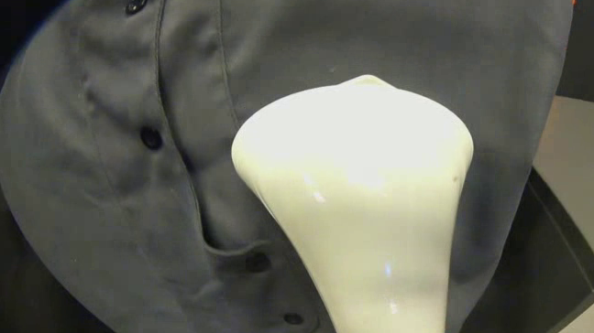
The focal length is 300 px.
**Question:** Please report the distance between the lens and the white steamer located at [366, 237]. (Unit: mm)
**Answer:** 97mm

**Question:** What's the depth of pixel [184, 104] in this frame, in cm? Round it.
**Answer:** 15cm

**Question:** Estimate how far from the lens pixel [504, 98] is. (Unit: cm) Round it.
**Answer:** 12cm

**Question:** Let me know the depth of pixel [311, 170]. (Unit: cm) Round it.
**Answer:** 11cm

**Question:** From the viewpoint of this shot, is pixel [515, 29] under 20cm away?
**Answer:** yes

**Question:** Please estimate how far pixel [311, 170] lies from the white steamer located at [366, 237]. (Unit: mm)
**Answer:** 33mm

